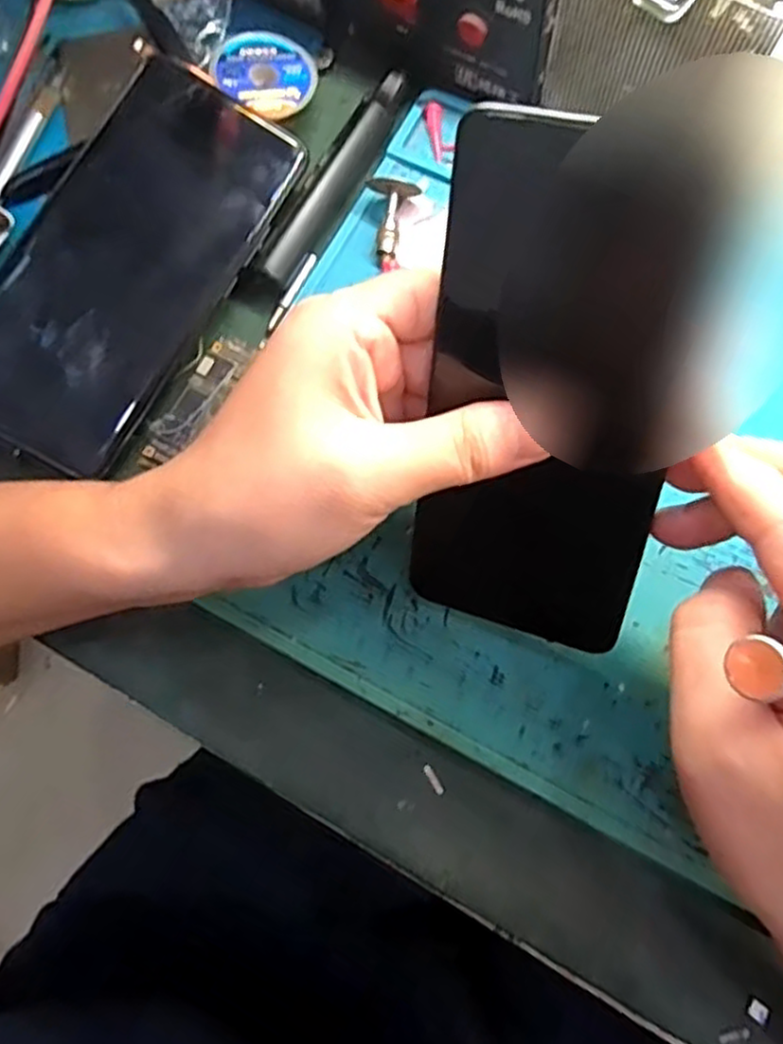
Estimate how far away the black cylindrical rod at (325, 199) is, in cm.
31.6
